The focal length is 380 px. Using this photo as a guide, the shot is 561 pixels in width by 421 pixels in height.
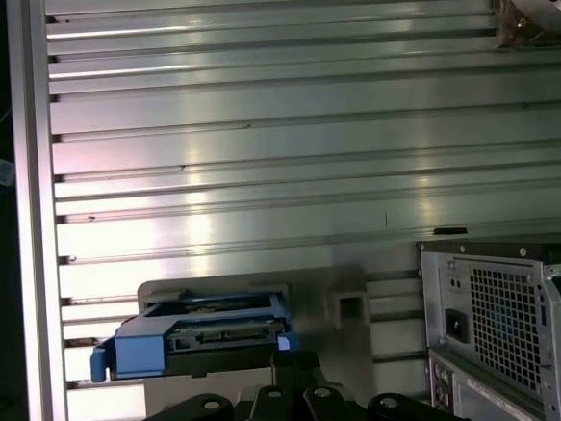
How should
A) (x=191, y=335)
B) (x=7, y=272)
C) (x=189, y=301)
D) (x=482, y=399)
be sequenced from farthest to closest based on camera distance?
(x=7, y=272) → (x=189, y=301) → (x=482, y=399) → (x=191, y=335)

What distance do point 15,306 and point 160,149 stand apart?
1084 millimetres

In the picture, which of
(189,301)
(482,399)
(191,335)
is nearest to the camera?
(191,335)

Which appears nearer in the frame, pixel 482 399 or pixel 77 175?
pixel 482 399

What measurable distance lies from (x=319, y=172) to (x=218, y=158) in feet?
0.331

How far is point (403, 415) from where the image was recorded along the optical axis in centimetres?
10.3

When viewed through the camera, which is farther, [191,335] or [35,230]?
[35,230]

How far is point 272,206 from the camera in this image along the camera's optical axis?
37.7 cm

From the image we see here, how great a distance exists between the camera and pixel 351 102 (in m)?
0.389

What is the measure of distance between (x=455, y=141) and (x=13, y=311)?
4.247ft

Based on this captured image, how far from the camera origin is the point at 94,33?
379 millimetres

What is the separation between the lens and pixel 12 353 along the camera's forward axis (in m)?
1.119

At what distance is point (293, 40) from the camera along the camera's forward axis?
0.391 m

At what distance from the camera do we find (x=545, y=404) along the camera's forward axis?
216 mm

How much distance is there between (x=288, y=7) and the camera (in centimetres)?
39.3

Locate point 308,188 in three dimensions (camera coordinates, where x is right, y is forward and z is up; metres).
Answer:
(0.027, 0.381, 0.022)

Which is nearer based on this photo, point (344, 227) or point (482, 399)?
point (482, 399)

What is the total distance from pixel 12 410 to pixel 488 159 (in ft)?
4.661

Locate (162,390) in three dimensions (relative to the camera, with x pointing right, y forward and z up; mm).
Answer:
(-111, 349, -169)

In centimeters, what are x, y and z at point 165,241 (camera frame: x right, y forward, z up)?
(-11.2, 36.9, -3.0)

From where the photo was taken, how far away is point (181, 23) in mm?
385

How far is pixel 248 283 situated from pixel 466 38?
0.335 meters

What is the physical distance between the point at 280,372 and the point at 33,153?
0.353 metres
